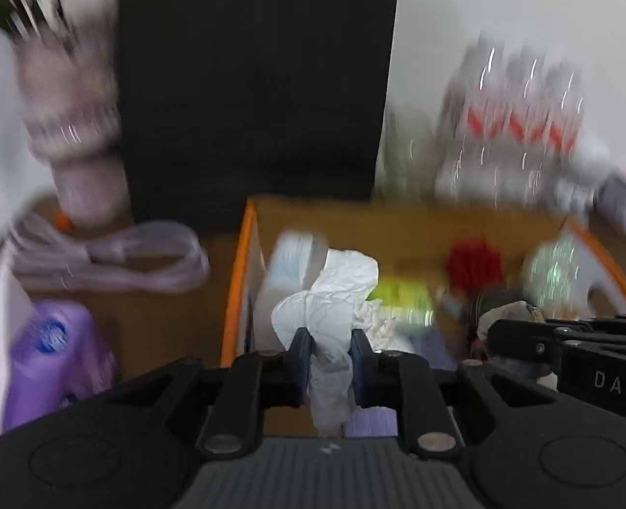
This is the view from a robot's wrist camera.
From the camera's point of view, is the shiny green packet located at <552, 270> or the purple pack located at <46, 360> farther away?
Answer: The shiny green packet.
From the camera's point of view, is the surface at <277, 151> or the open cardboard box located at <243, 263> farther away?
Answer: The surface at <277, 151>.
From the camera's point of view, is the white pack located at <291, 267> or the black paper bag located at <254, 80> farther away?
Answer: The black paper bag.
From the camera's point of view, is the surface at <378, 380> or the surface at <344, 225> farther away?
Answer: The surface at <344, 225>.
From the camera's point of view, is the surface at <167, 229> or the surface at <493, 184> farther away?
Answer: The surface at <493, 184>.
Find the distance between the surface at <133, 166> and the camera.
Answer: Approximately 32.9 cm.
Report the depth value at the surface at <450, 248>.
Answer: Approximately 33.8 cm.
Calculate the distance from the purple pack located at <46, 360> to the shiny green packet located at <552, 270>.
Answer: Approximately 39.9 cm.
